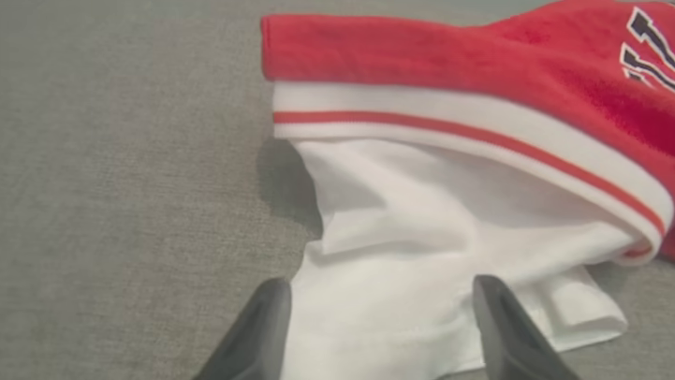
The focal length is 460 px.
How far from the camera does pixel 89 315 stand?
0.136 metres

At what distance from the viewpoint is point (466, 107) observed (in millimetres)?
138

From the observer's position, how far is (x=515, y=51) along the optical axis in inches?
5.47

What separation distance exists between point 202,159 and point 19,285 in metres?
0.073

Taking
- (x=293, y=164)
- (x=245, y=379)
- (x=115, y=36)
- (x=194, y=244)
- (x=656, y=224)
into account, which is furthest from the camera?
(x=115, y=36)

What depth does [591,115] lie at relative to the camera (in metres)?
0.134

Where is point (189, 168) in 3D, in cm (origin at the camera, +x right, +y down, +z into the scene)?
(-5.4, -0.7, 18.1)

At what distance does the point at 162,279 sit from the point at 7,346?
0.141 ft

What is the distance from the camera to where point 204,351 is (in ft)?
0.427

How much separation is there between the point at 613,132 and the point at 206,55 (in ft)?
0.623

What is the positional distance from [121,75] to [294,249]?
0.127 meters

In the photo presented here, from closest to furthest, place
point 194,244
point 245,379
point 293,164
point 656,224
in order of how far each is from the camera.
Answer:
1. point 245,379
2. point 656,224
3. point 194,244
4. point 293,164

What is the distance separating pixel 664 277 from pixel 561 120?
0.264 ft

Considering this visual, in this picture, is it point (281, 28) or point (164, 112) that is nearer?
point (281, 28)

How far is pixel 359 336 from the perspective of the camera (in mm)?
131

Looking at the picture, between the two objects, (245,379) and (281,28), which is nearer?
(245,379)

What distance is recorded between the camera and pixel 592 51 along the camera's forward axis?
7.37 inches

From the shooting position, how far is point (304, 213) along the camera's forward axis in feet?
0.552

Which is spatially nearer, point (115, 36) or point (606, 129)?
point (606, 129)

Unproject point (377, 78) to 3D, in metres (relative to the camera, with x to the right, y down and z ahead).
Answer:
(0.012, -0.032, 0.141)

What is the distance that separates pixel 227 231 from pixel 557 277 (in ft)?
0.360

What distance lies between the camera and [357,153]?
0.144m

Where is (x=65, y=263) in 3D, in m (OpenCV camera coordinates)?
(-0.084, 0.023, 0.148)
